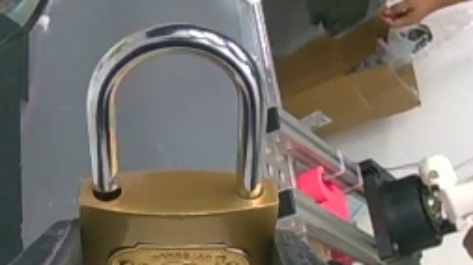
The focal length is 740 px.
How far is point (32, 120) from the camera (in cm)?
52.3
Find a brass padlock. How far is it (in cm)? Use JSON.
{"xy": [174, 241], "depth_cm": 13.6}
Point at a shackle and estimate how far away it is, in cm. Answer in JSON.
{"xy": [163, 40], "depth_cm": 12.5}
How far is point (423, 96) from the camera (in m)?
2.328
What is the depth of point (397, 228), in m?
1.019
